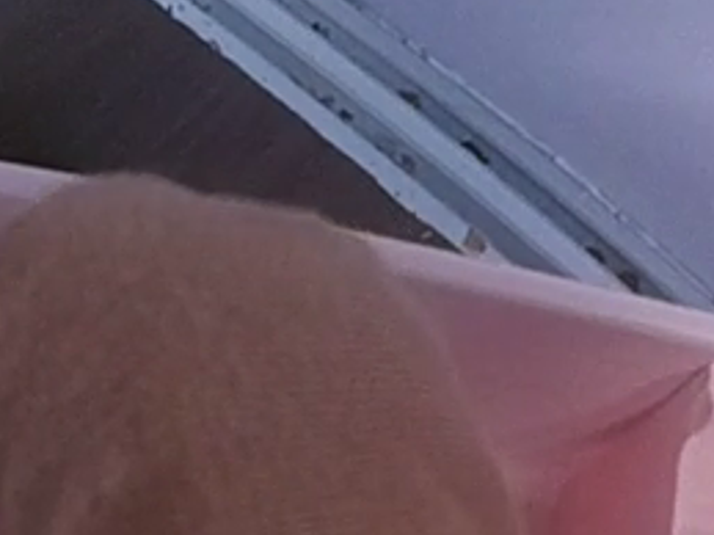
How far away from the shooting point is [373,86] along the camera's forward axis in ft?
0.90

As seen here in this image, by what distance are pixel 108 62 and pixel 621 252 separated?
172 mm

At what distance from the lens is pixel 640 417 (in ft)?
0.53

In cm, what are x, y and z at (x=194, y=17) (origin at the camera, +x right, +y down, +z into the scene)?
(-4.9, -7.7, 28.0)

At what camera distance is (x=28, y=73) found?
0.24 m

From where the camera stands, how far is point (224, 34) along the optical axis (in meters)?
0.28

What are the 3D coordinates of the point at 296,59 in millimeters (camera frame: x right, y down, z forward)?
(-18, -63, 279)

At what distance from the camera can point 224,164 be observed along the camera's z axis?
239 millimetres

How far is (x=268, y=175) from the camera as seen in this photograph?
23.8cm

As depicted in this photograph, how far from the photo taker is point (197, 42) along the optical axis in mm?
255

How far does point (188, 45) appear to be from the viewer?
25.4 cm

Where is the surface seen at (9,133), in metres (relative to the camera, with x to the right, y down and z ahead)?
(-0.091, -0.037, 0.235)

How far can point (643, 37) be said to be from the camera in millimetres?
250
